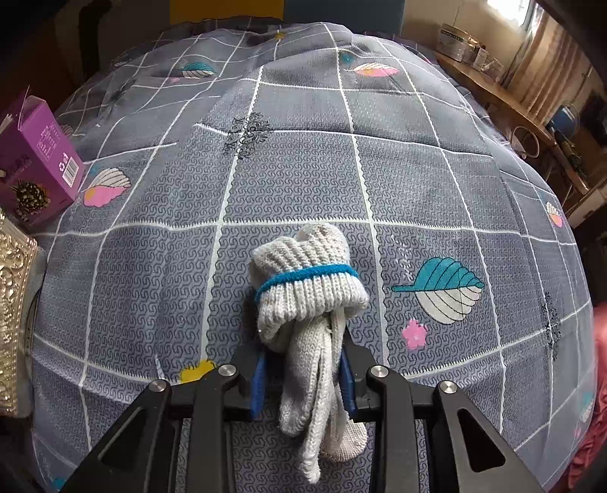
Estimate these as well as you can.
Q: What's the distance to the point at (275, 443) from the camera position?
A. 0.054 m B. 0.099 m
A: B.
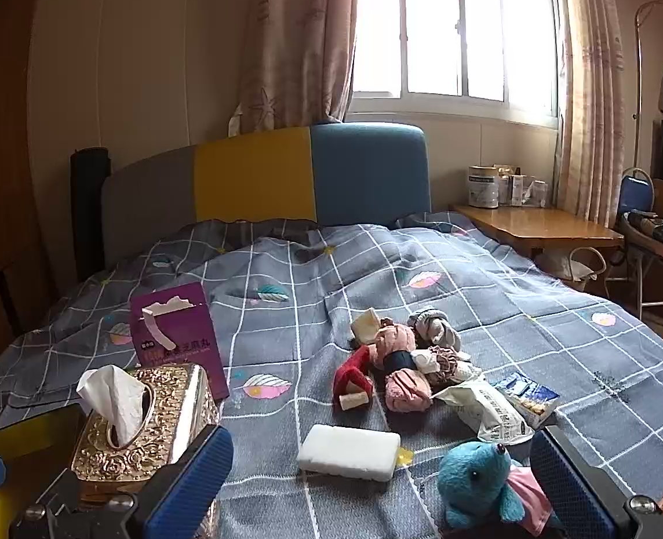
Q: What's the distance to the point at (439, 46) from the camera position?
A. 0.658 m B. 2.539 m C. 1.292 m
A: C.
